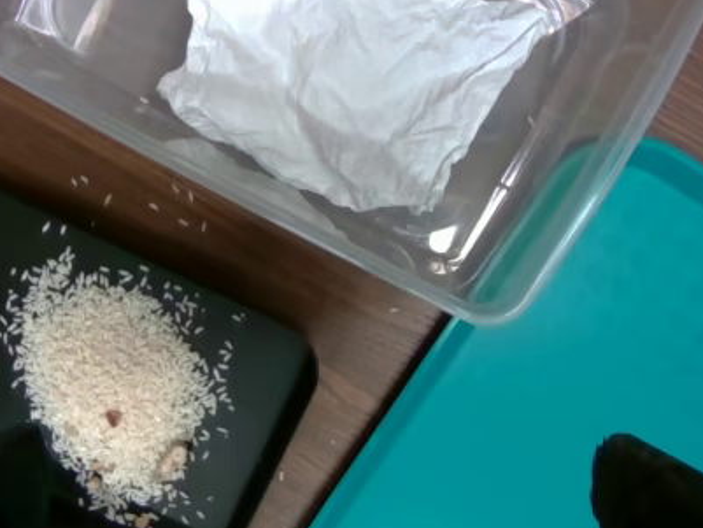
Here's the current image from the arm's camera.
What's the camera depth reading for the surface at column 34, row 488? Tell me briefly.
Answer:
It's roughly 8.9 cm from the lens.
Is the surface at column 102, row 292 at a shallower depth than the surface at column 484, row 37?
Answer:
Nope.
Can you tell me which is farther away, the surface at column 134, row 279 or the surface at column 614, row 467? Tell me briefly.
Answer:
The surface at column 134, row 279 is more distant.
